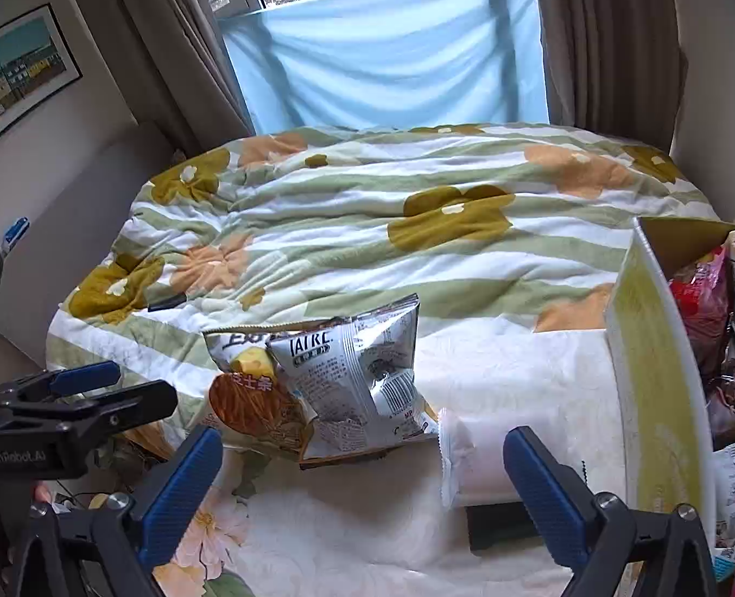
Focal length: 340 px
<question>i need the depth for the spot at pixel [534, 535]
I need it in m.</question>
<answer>roughly 0.173 m</answer>
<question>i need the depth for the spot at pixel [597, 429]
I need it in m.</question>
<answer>roughly 0.212 m</answer>
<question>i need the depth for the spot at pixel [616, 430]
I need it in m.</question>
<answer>roughly 0.205 m</answer>
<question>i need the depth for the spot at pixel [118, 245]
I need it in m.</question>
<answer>roughly 0.824 m</answer>
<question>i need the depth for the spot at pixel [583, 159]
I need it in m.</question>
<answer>roughly 0.683 m</answer>
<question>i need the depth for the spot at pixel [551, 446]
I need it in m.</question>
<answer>roughly 0.188 m</answer>
